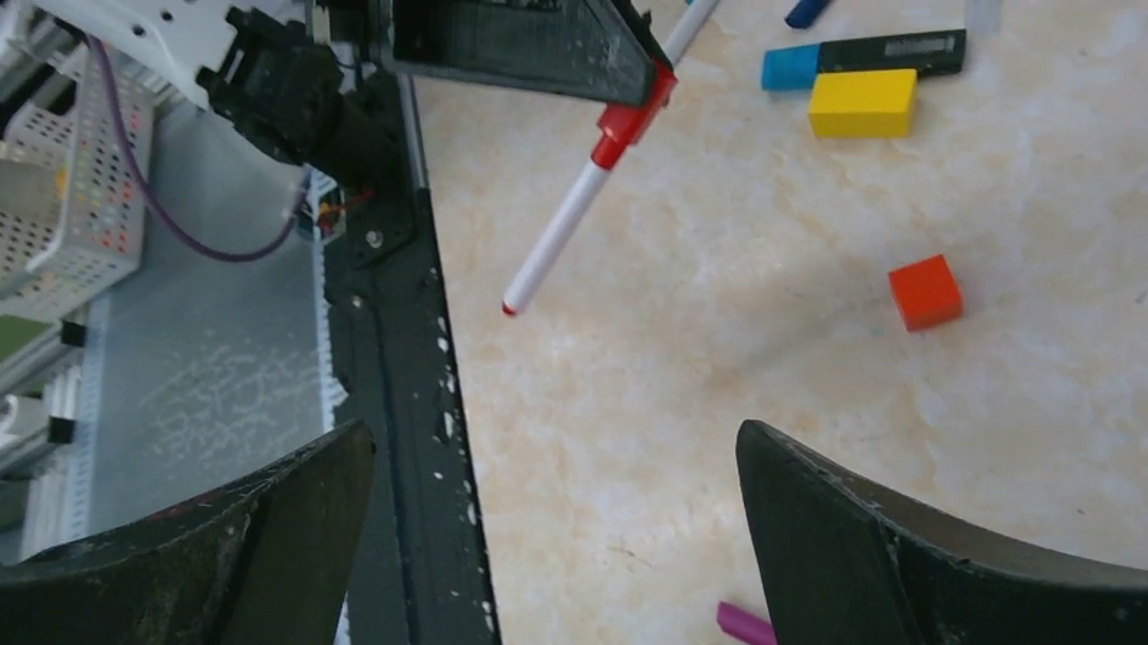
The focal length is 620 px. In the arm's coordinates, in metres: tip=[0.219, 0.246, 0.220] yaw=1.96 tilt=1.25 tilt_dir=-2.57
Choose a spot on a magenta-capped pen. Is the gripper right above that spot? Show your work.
Magenta-capped pen: pixel (751, 629)
Spot straight below the gripper: (751, 502)
Offset right in the picture ≈ -0.003 m
Offset up in the picture ≈ -0.060 m
Picture right, in the arm's axes = (cos(yaw), sin(yaw)) = (cos(1.96), sin(1.96)) = (-0.379, 0.925)
Picture up, in the arm's axes = (-sin(yaw), cos(yaw)) = (-0.925, -0.379)
Move = offset right × picture right + offset up × picture up = -0.003 × (-0.379, 0.925) + (-0.060) × (-0.925, -0.379) = (0.057, 0.020) m
New position = tip + move = (0.219, 0.246) + (0.057, 0.020) = (0.276, 0.266) m
Length of the move = √(0.057² + 0.020²) = 0.060 m
Lined up (within 0.02 m)? 0.060 ≥ 0.02, so no
